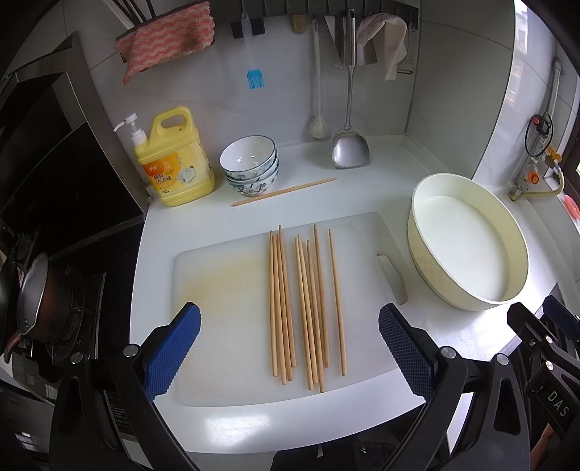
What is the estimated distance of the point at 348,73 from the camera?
34.1 centimetres

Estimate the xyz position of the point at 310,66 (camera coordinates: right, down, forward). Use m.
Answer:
(0.043, -0.375, 0.366)

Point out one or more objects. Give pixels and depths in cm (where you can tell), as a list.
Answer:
- yellow detergent bottle [174,159]: 38.3 cm
- metal spatula [349,144]: 45.8 cm
- stacked bowls [250,167]
- pot [39,300]
- white cutting board [225,290]: 33.9 cm

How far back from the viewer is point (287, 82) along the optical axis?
391 mm

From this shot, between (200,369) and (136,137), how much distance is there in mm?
432

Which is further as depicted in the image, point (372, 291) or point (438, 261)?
point (372, 291)

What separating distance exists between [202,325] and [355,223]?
12.48 inches

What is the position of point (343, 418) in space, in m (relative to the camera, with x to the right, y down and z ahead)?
(0.072, 0.237, 0.222)

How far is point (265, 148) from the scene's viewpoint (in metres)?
0.432

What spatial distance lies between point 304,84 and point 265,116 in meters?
0.118

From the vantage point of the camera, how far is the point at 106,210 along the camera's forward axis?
1.380 ft

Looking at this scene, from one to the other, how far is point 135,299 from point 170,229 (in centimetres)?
17.4

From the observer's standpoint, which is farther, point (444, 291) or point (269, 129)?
point (269, 129)

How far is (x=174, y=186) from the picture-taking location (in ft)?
1.417

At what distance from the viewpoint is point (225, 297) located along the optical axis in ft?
1.088

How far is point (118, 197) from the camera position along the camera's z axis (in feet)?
1.344

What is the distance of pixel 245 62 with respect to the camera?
1.097 feet
